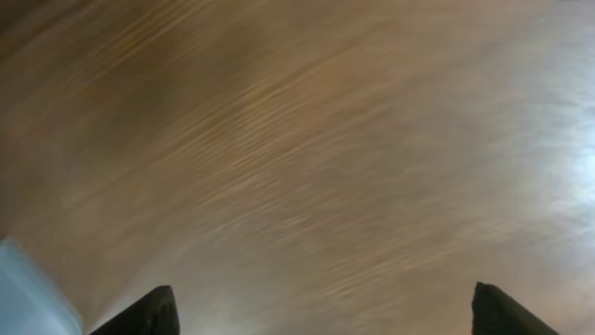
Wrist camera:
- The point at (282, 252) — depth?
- 0.216 m
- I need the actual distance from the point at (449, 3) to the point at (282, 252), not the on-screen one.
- 0.137 m
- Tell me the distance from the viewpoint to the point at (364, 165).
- 0.193 m
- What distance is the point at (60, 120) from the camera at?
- 0.207 m
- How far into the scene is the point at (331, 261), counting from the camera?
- 0.214 m
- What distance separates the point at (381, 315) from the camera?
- 0.222 m
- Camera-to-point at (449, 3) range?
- 0.163 m
